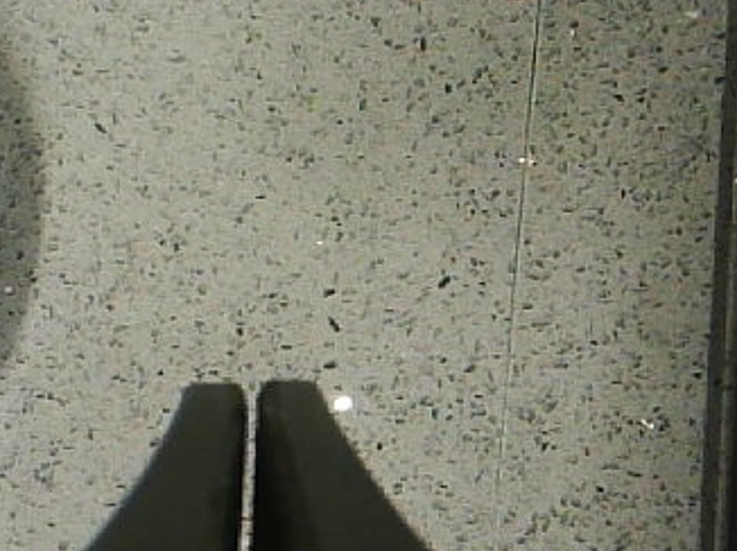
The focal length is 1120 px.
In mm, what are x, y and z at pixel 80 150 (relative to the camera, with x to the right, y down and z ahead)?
(-83, -36, 313)

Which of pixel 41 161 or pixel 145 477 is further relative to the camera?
pixel 41 161

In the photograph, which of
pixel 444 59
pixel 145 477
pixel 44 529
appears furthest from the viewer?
pixel 444 59

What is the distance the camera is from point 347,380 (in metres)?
0.312

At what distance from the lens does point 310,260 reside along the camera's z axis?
31.5 cm

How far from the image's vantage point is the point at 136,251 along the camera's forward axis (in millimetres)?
311

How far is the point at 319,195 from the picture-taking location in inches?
12.47

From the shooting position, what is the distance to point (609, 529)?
1.021ft

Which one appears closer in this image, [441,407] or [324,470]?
[324,470]

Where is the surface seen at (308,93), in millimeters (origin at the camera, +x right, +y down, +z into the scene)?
(-17, -53, 320)

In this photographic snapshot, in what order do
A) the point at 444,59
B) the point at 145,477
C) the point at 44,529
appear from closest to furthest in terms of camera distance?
the point at 145,477
the point at 44,529
the point at 444,59

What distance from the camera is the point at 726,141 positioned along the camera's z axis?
0.324 m

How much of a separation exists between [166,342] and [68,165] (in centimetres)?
5.8

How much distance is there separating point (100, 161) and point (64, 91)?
24 mm

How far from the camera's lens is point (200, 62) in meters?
0.319

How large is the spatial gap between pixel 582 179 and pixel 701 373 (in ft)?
0.201

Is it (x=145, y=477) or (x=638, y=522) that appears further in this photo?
(x=638, y=522)

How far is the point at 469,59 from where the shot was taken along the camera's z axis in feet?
1.062

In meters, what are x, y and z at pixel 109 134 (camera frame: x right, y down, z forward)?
(-0.074, -0.041, 0.315)

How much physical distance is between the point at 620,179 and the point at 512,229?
0.034m

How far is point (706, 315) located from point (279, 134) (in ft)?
0.418

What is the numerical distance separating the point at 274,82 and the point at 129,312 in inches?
3.08

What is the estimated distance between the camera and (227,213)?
31.4 cm
